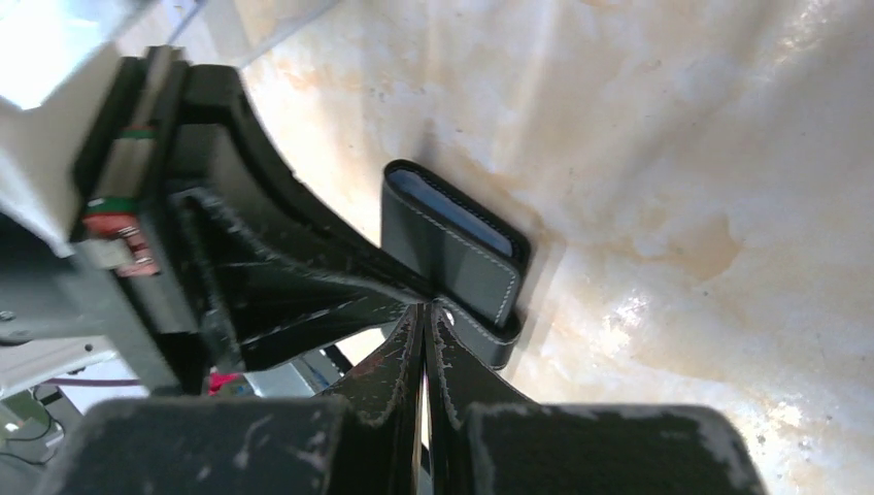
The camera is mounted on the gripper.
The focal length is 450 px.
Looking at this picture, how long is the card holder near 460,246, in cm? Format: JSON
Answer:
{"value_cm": 8.7}
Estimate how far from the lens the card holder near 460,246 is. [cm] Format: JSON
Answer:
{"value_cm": 17.7}
